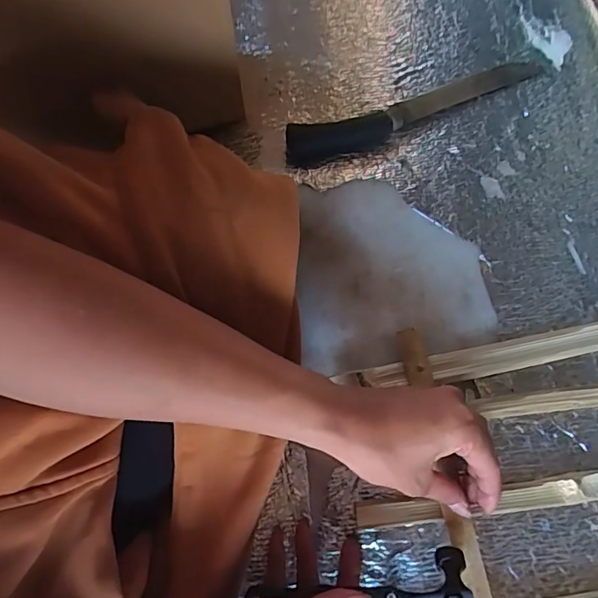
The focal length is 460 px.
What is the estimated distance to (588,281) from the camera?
42.9 cm

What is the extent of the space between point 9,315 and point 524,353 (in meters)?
0.38

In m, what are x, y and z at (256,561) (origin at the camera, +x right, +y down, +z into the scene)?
(-0.035, 0.214, 0.378)

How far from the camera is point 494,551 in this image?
0.36 meters

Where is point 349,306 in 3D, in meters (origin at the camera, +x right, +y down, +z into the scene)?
(0.045, 0.007, 0.411)

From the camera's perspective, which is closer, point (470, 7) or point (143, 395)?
point (143, 395)

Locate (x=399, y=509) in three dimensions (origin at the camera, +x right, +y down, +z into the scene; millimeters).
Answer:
(78, 164, 360)

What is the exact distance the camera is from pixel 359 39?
1.681 feet

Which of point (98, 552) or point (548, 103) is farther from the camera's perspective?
point (548, 103)

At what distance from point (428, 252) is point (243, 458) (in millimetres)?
239

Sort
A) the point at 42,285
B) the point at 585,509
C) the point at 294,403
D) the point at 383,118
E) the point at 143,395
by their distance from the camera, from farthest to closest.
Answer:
the point at 383,118 → the point at 585,509 → the point at 294,403 → the point at 143,395 → the point at 42,285

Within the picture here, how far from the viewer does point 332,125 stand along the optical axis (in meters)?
0.46

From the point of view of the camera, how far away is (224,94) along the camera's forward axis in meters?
0.45

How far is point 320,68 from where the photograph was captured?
499mm

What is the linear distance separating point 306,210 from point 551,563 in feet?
1.15

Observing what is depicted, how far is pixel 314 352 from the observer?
415mm

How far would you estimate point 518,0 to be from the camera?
54.0 cm

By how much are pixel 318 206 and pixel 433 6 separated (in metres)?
0.30

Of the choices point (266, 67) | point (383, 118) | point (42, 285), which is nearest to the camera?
point (42, 285)

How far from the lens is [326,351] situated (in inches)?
16.29

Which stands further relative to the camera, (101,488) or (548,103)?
(548,103)

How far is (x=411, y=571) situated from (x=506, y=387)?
16.8 cm

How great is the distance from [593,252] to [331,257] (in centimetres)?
24.9
